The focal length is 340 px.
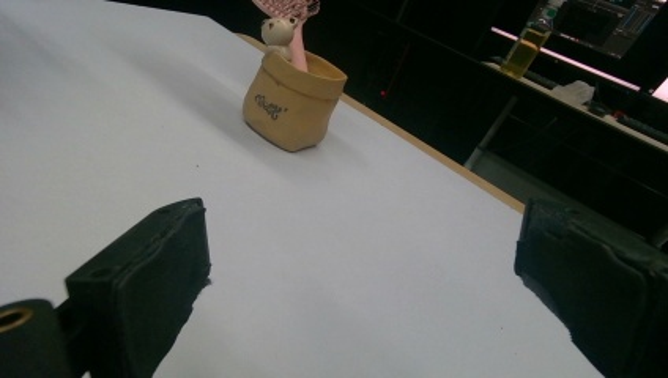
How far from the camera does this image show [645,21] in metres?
1.240

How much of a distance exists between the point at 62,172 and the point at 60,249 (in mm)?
64

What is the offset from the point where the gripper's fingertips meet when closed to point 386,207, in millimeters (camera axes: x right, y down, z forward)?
(39, 10, 193)

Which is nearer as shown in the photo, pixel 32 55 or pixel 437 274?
pixel 437 274

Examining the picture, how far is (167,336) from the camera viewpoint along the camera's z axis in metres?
0.067

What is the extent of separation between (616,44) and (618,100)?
207 millimetres

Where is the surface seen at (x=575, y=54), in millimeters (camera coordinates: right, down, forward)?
(970, -538, 1358)

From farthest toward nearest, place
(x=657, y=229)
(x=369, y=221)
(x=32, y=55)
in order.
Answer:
(x=657, y=229) → (x=32, y=55) → (x=369, y=221)

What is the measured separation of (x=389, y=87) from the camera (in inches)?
73.51

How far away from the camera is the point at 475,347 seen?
0.207m

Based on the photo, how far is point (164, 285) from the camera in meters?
0.065

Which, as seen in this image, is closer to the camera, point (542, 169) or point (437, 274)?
point (437, 274)

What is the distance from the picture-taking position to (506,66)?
46.18 inches

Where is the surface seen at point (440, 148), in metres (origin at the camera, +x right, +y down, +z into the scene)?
(0.546, -0.204, 1.744)

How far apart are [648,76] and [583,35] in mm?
273

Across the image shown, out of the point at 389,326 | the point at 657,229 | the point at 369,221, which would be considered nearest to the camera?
the point at 389,326

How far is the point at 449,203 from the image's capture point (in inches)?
14.13

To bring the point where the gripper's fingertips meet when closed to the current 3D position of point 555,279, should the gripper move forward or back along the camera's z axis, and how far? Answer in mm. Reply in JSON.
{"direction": "back", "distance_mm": 35}

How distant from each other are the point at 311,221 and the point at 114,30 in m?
0.367

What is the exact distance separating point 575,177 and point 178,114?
1.737 m

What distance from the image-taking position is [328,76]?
1.098 feet

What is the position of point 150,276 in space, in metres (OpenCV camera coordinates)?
(-0.033, 0.016, 0.061)

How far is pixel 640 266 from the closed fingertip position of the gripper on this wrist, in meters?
0.070

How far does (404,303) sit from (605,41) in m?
1.610

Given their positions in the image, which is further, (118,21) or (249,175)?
(118,21)

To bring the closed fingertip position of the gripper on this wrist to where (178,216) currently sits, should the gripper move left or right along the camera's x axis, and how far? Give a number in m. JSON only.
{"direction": "left", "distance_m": 0.042}

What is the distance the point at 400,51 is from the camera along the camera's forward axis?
70.48 inches
